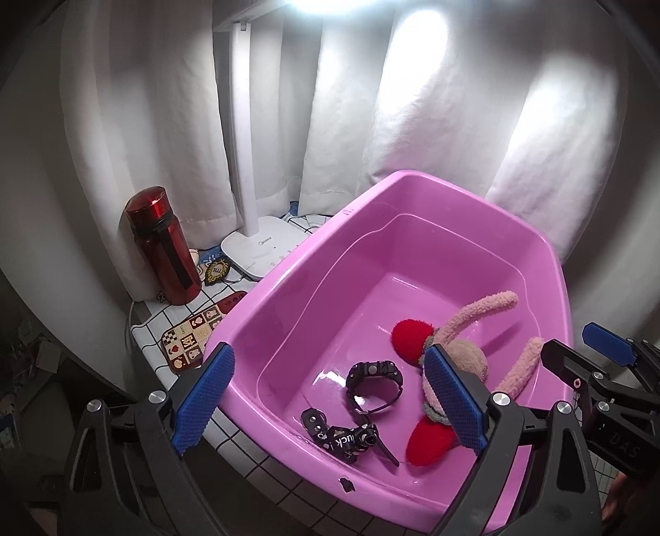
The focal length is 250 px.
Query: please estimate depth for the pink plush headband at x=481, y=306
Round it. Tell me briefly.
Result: The depth of the pink plush headband at x=481, y=306 is 26 cm.
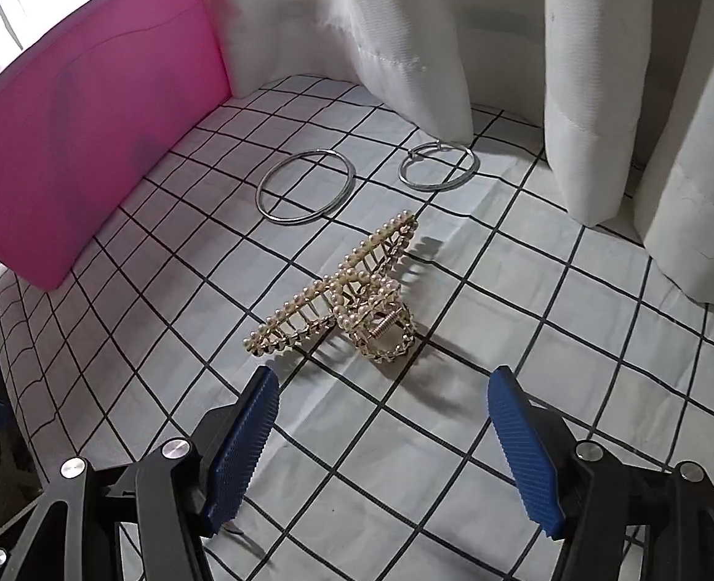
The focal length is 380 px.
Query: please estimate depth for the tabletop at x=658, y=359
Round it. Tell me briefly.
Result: The depth of the tabletop at x=658, y=359 is 15 cm.
